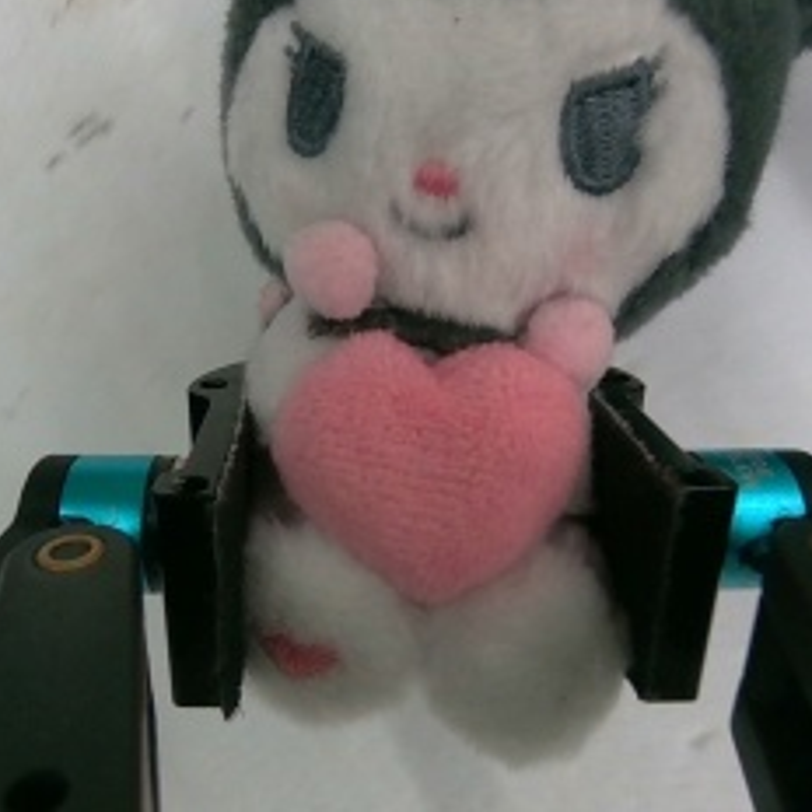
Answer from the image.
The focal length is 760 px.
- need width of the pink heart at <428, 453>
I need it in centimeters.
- Roughly 2.3 centimeters.
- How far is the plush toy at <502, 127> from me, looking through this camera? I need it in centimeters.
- Roughly 5.8 centimeters.
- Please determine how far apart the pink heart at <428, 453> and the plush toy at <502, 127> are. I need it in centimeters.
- Roughly 2.5 centimeters.
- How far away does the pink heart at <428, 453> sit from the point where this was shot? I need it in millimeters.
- Roughly 57 millimeters.
